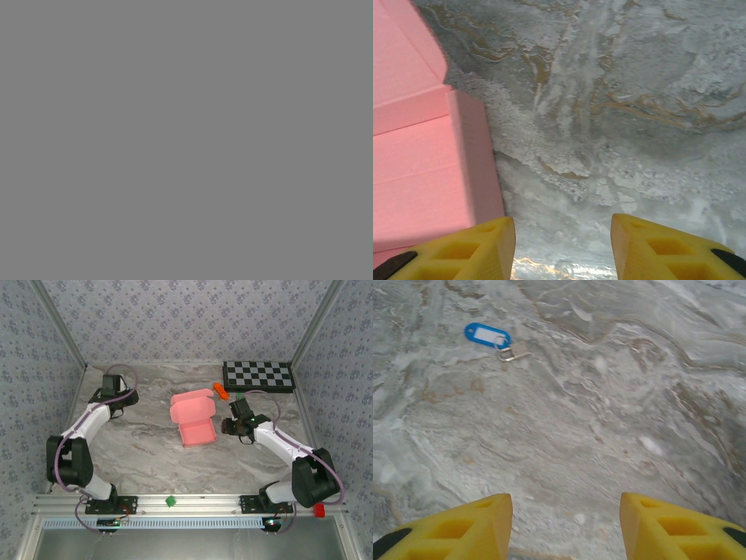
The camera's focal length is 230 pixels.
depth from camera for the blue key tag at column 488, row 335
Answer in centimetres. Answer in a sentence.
The blue key tag at column 488, row 335 sits 24.6 cm from the camera.

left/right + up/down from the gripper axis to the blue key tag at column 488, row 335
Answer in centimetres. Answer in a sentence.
Getting the TCP in line with the blue key tag at column 488, row 335 takes 8.4 cm left and 4.8 cm up.

